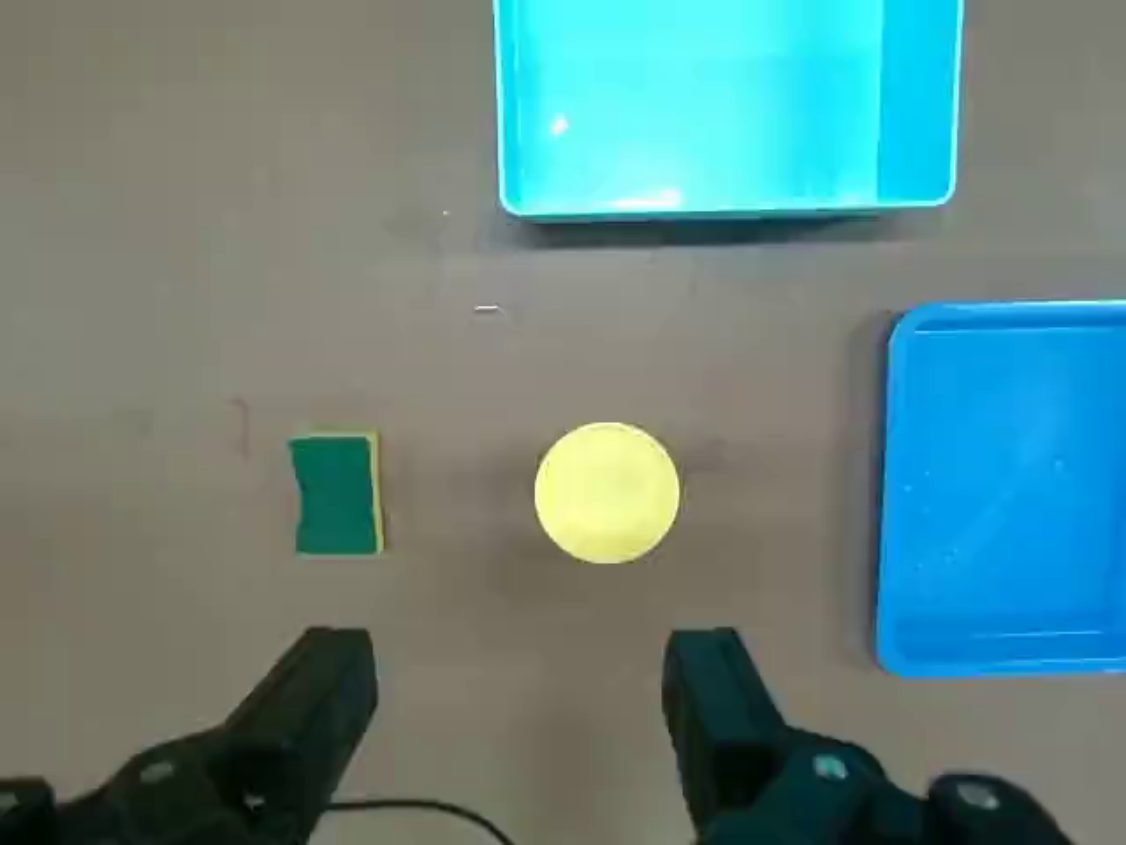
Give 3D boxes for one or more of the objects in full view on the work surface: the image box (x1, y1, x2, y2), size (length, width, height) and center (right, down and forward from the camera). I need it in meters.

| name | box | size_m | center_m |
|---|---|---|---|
| yellow round disc | [535, 422, 679, 563] | [0.114, 0.113, 0.042] | [0.036, 0.056, 0.583] |

